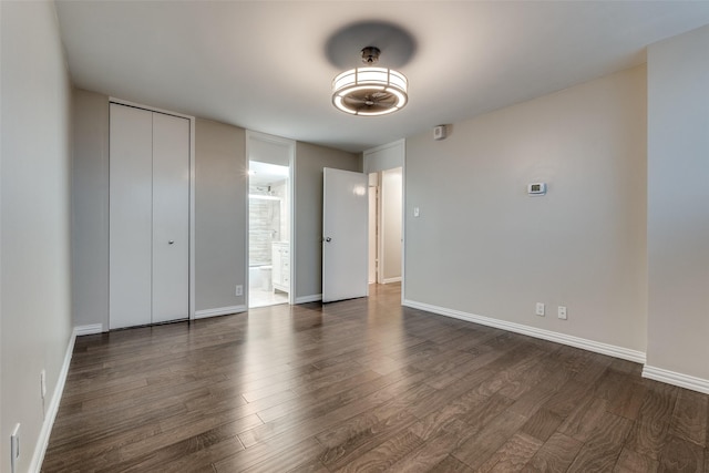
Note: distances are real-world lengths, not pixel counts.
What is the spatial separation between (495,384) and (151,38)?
3371 mm

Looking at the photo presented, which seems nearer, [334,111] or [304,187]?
[334,111]

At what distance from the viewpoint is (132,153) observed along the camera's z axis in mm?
3355

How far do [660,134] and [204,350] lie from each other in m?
3.90

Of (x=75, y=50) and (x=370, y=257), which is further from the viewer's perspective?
(x=370, y=257)

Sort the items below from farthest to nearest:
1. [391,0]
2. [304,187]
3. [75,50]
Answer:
[304,187], [75,50], [391,0]

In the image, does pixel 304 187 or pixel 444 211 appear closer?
pixel 444 211

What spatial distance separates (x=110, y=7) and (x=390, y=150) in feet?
11.6

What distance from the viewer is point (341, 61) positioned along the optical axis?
8.02 ft

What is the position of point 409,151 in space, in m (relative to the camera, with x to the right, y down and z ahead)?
(0.77, -1.20, 4.41)

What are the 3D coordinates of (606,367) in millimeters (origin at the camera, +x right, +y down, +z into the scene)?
(1957, 1015, 2443)

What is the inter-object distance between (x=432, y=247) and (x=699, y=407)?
8.59ft

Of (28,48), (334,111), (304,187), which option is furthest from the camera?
(304,187)

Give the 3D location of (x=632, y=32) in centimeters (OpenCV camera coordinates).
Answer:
(186, -136, 211)

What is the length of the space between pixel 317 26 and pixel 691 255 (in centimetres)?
290

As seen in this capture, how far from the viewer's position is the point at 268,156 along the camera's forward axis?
4.56 metres

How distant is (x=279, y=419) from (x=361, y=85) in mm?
2128

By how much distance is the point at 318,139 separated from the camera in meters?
4.52

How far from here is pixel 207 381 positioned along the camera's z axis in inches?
85.8

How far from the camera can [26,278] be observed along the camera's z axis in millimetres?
1279

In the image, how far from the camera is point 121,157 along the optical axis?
3.29 metres

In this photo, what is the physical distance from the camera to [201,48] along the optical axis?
2.29 metres

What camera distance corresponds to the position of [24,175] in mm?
1273
